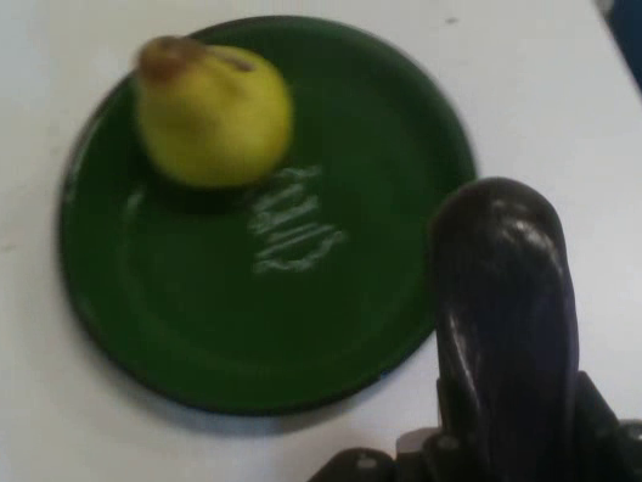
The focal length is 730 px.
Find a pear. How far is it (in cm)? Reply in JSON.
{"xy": [213, 112], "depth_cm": 36.4}
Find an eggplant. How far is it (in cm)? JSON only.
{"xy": [502, 330], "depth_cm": 16.1}
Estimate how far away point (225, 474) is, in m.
0.375
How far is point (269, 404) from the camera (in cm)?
36.6
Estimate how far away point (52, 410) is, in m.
0.381
